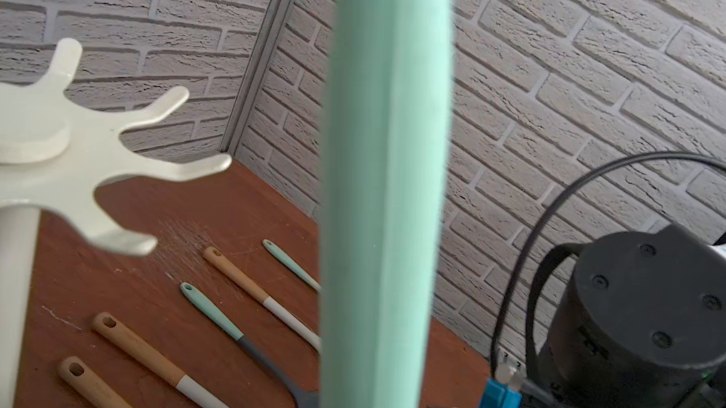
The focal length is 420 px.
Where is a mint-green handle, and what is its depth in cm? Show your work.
Location: (191, 292)
Opposite edges: (181, 283), (240, 338)
Size in pixels = sqrt((240 - 181)^2 + (338 - 283)^2) = 81 px
Real size ≈ 11.2 cm
Depth = focal length * real size / size in pixels = 420 * 11.2 / 81 = 58.1 cm
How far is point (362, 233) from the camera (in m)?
0.046
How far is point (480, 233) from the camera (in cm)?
80.0
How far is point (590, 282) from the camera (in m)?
0.188
